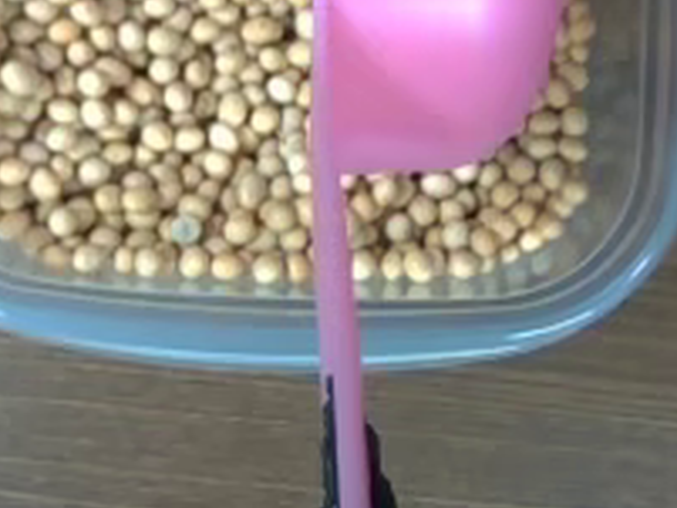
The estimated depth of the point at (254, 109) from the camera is 226 mm.
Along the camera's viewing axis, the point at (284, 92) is 228 mm out.
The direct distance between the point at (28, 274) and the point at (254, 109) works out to 56 mm.
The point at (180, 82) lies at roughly 225 mm from the camera.
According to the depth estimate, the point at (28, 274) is 208 mm from the camera.
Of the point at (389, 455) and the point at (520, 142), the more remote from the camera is the point at (389, 455).
